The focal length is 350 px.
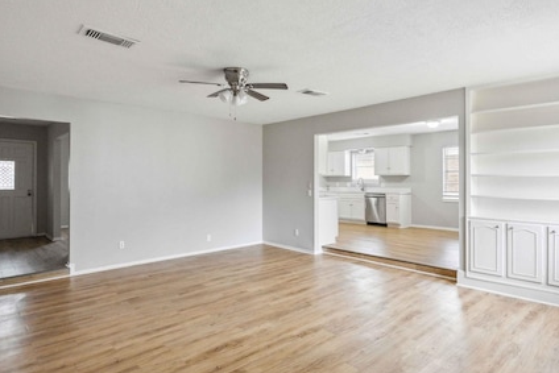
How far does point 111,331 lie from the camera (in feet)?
10.5

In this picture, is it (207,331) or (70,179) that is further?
(70,179)

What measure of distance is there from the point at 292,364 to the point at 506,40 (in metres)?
3.13

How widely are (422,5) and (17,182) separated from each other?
8453 mm

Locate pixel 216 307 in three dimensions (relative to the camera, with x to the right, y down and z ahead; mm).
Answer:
(-649, 1271, 3740)

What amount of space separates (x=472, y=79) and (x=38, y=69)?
4.77 m

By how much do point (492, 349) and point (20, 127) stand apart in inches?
352

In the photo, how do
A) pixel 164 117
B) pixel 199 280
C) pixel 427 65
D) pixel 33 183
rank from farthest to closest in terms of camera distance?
1. pixel 33 183
2. pixel 164 117
3. pixel 199 280
4. pixel 427 65

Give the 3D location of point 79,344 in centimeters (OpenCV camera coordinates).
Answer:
(-163, 129, 296)

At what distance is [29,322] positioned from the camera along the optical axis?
3.43m

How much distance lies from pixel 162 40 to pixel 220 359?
8.49ft

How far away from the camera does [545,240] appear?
375cm

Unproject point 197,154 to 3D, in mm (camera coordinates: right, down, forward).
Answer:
(-1469, -573, 6401)

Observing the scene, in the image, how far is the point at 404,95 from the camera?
4843 mm

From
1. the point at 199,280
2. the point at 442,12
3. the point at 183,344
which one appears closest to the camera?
the point at 442,12

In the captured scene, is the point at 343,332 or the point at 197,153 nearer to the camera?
the point at 343,332

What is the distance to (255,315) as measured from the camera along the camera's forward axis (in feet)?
11.5

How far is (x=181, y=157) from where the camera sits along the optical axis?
243 inches

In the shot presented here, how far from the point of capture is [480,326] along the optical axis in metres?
3.17

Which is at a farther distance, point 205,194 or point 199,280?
point 205,194

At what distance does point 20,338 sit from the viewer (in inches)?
122

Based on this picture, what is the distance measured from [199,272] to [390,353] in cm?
319

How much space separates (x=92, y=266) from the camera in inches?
205
